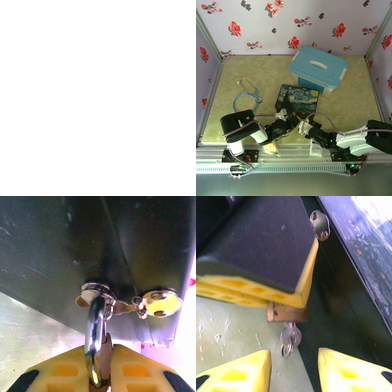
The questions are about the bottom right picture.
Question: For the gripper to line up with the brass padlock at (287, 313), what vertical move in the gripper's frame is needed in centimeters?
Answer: Shift 2.2 centimetres up to line up.

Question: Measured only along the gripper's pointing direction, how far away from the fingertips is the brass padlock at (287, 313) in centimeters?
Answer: Roughly 1.3 centimetres.

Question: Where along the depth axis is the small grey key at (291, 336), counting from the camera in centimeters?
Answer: It's roughly 14.4 centimetres from the lens.

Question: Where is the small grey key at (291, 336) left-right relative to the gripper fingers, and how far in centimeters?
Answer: Approximately 0.2 centimetres to the left.

